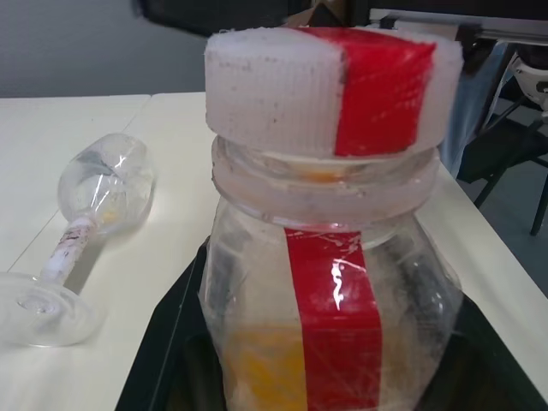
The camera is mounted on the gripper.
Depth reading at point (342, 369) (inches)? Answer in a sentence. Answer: Point (342, 369) has a depth from the camera of 2.2 inches.
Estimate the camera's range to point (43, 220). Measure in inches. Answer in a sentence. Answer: The z-distance from the camera to point (43, 220) is 12.7 inches.
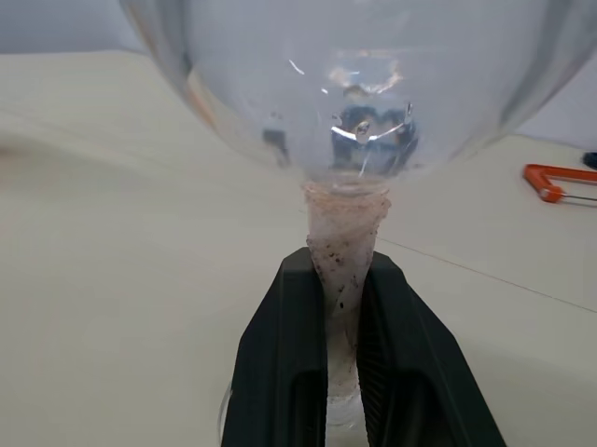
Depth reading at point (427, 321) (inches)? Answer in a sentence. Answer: Point (427, 321) has a depth from the camera of 2.6 inches.
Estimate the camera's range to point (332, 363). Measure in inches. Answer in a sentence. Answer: The z-distance from the camera to point (332, 363) is 3.1 inches.
